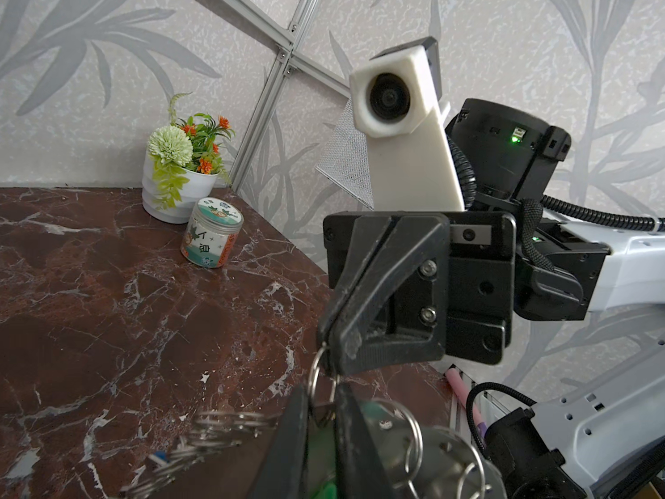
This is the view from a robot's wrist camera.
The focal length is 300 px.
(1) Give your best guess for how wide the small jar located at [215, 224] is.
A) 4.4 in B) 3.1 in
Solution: B)
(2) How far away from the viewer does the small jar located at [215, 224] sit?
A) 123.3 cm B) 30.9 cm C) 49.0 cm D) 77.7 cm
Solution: C)
